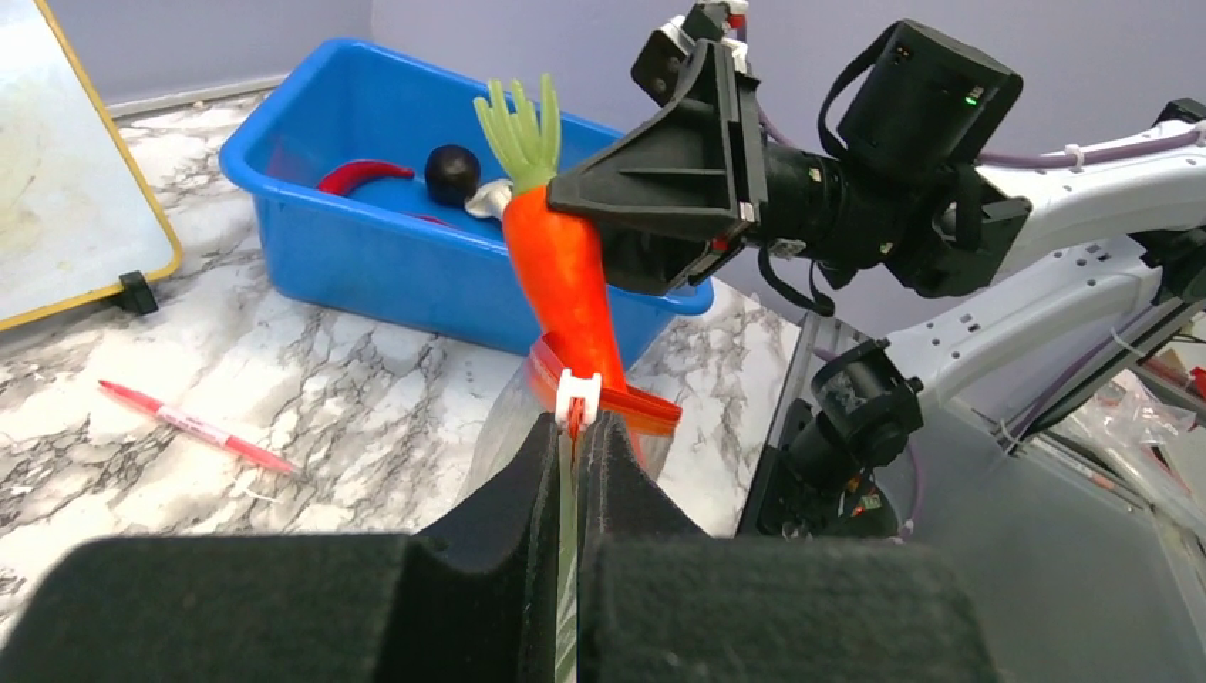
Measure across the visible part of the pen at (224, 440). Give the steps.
True span: about 14.0 cm
Endpoints: (100, 383), (295, 473)
Span in the image = sqrt((295 - 100)^2 + (473 - 383)^2) = 215 px
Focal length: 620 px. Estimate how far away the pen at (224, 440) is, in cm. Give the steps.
Depth = focal length * true span / span in the image = 620 * 14.0 / 215 = 40.4 cm
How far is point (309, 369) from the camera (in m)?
0.48
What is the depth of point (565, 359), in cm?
25.6
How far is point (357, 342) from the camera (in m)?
0.51
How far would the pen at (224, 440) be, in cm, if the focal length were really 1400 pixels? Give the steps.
Depth = focal length * true span / span in the image = 1400 * 14.0 / 215 = 91.2 cm
